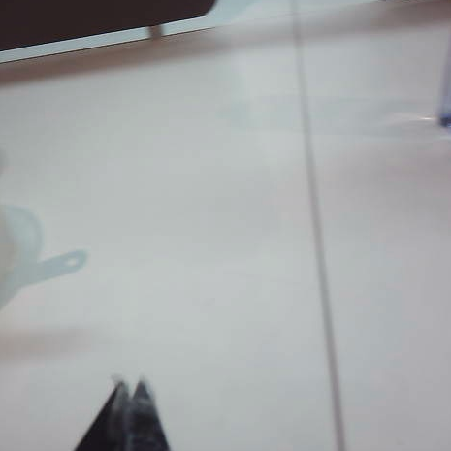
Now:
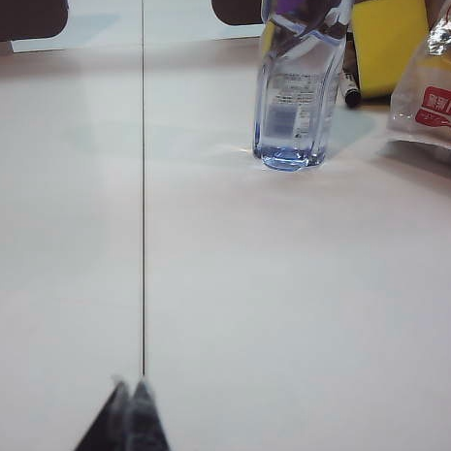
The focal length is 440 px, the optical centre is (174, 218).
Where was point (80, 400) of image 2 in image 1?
[264, 376]
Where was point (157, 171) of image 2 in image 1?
[324, 146]
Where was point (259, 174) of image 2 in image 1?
[445, 144]
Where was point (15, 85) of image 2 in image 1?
[169, 67]
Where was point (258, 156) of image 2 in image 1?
[443, 125]
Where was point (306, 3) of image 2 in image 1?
out of view
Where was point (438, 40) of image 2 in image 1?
out of view
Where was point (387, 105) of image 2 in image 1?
out of view
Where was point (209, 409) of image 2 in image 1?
[411, 405]
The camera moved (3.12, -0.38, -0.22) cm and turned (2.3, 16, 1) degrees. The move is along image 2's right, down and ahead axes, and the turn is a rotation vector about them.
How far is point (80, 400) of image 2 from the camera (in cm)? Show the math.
In image 1: (264, 376)
Lens distortion: small
Corrected for the turn = (264, 376) rotated by (-2.3, -16, -1) degrees = (143, 393)
Parallax in x = 143 − 80 = 63 px
Pixels from centre = 143 − 174 = -31 px
Depth = (focal length × move right − pixels from centre × move ahead) / parallax = (440 × 3.12 − (-31) × (-0.22)) / 63 = (1372.8 − 6.82) / 63 = 1365.98 / 63 = 21.7 cm
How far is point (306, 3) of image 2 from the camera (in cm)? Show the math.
In image 1: out of view, so can't triangulate
Depth ≈ 29.3 cm
